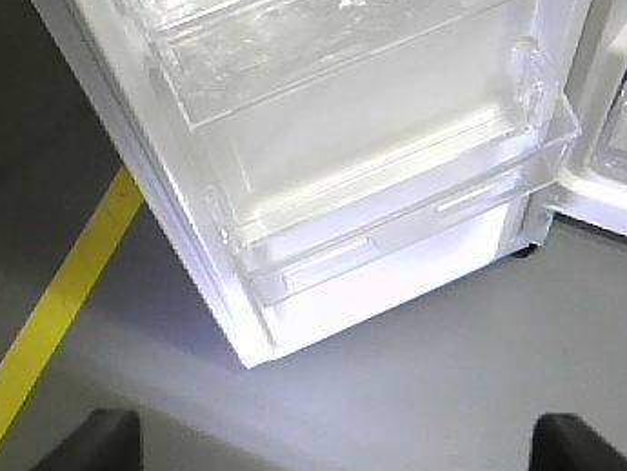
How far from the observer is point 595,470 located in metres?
0.100

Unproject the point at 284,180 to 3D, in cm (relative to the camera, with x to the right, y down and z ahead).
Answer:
(-2.2, -4.4, 74.3)

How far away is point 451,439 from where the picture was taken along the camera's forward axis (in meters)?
1.061

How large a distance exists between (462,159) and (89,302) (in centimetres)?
63.2

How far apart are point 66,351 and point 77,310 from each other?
0.056m

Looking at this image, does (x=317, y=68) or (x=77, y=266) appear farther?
(x=77, y=266)

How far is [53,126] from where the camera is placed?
4.314 feet

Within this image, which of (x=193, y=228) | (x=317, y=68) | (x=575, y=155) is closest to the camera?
(x=317, y=68)

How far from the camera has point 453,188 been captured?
827 mm

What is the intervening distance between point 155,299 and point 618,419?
1.952 ft

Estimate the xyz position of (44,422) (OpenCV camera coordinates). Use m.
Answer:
(-0.331, 0.233, 1.135)

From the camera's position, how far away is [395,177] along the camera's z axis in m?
0.744

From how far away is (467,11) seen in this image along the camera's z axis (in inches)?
22.61

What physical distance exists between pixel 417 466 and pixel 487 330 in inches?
7.49

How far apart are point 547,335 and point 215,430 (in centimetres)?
42.3

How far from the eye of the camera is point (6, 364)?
1.163 m

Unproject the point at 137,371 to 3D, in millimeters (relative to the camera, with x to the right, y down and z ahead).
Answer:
(-220, 173, 1149)

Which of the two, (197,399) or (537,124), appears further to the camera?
(197,399)

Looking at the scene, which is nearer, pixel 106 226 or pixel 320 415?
pixel 320 415

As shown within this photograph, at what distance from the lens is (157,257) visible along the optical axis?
3.984 feet

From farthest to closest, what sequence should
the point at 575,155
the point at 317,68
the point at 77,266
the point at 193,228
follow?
the point at 77,266
the point at 575,155
the point at 193,228
the point at 317,68

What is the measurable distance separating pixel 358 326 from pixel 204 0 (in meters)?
0.701

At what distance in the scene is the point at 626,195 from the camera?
108.4 cm
